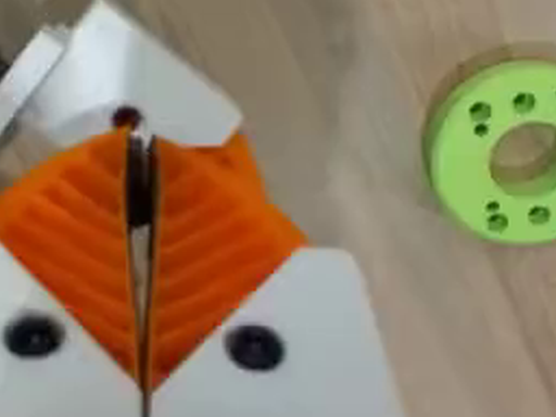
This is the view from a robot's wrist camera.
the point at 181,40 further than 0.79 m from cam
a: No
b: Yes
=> a
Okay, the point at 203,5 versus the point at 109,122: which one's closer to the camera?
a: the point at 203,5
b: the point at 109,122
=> b
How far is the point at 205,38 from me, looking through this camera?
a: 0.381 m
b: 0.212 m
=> a
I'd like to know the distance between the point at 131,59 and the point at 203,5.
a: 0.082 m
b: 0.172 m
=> b
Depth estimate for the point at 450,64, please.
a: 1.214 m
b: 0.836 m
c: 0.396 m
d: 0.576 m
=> c
